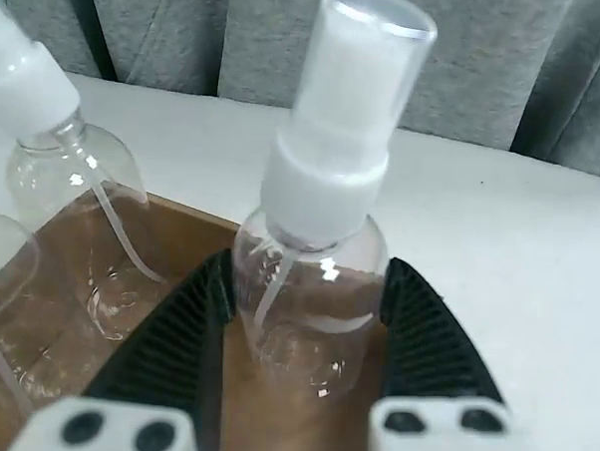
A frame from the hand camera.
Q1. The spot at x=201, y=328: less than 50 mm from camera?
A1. no

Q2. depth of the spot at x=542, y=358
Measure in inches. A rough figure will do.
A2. Roughly 8 in.

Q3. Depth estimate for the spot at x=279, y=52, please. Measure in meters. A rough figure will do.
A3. Maybe 0.32 m.

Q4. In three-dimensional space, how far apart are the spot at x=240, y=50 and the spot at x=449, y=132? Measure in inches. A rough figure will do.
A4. It's about 6 in.

